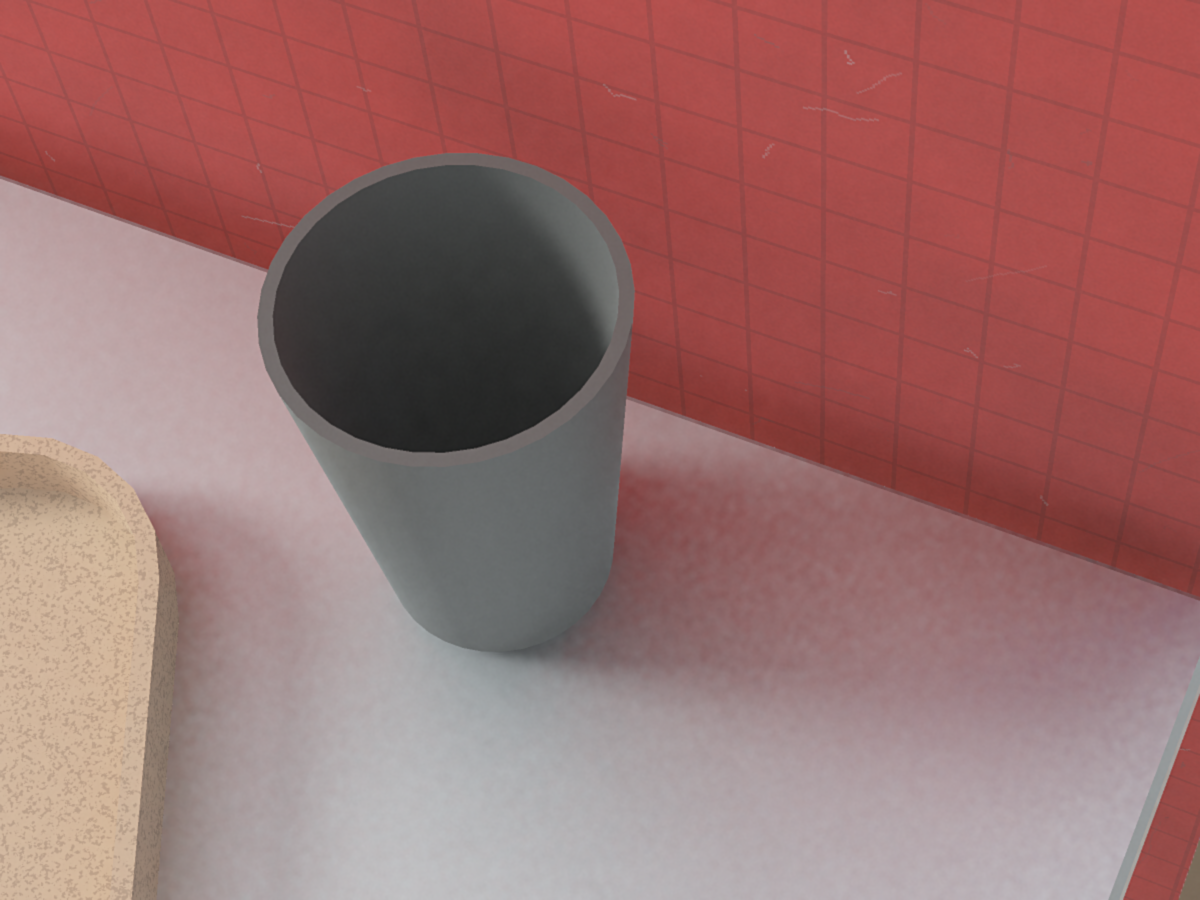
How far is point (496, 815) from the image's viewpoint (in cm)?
52.3

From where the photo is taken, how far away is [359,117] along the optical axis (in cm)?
55.7

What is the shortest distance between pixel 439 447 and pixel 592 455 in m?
0.08

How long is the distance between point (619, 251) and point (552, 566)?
0.236 ft

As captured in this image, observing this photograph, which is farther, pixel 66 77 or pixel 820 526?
pixel 66 77

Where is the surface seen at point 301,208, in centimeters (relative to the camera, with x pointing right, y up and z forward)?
(-7.3, 5.9, 60.4)

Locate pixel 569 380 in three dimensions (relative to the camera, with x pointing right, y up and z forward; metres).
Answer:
(-0.007, 0.015, 0.530)

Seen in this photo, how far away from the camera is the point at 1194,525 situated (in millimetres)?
546

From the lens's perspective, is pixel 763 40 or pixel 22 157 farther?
pixel 22 157

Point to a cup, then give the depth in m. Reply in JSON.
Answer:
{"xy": [460, 360], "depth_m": 0.536}

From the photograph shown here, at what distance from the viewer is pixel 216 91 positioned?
0.57 metres

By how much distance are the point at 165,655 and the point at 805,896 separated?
14.8 centimetres

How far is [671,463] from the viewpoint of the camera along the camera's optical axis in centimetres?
56.4

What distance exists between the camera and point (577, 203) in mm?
482

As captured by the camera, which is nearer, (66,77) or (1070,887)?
(1070,887)

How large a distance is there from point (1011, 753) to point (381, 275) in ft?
0.55

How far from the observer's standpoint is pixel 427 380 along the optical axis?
0.54 m

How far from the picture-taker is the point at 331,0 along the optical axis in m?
0.52
